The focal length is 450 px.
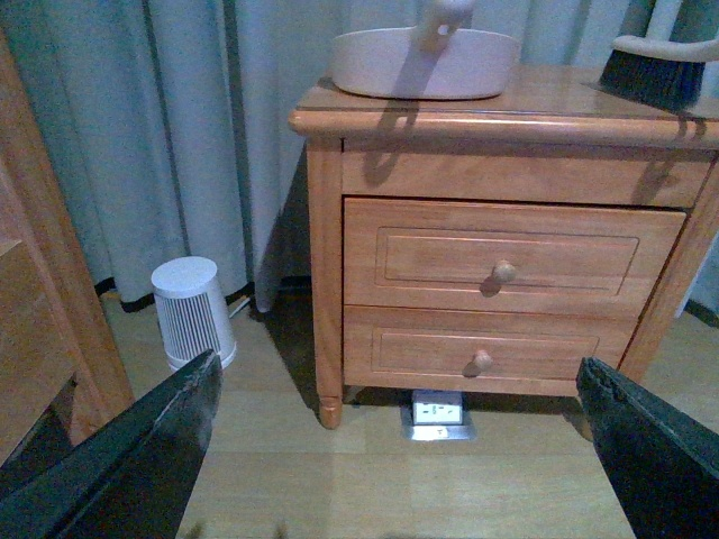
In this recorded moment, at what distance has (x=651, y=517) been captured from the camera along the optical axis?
0.081 metres

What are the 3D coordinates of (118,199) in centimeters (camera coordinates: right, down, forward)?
(-41.7, -13.3, 77.2)

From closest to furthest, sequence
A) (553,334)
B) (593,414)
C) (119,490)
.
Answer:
(119,490), (593,414), (553,334)

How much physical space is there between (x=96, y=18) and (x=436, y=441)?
809mm

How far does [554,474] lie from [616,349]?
0.669 feet

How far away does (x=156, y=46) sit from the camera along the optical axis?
694 mm

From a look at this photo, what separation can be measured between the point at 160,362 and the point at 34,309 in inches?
16.05

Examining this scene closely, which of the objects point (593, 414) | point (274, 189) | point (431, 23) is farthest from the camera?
point (274, 189)

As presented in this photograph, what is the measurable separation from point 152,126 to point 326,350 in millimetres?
517

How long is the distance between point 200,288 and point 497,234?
51.6 cm

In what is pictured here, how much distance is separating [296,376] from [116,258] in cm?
39.4

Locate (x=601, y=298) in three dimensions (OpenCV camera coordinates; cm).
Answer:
(29.5, 2.7, 54.1)

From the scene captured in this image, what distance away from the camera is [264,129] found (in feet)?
2.499

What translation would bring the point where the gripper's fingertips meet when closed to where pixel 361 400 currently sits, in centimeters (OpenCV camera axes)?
(-0.5, 19.0, 65.8)

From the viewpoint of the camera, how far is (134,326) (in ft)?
3.015

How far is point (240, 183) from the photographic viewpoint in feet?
2.734

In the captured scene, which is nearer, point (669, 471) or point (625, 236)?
point (669, 471)

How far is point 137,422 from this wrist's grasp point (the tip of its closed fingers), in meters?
0.053

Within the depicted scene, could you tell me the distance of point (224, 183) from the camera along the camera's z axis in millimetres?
812

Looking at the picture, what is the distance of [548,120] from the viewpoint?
1.378ft

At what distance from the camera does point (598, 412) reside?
91 mm

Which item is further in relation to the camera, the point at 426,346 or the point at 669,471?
the point at 426,346

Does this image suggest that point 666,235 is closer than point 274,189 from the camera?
Yes

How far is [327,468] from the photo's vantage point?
65.4 cm

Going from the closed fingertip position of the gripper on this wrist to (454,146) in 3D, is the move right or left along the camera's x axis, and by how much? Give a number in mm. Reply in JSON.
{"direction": "right", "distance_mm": 87}

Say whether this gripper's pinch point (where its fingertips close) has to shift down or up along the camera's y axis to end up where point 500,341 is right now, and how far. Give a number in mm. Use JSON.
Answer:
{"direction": "down", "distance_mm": 65}

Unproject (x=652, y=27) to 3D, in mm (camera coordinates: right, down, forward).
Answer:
(418, -354, 633)
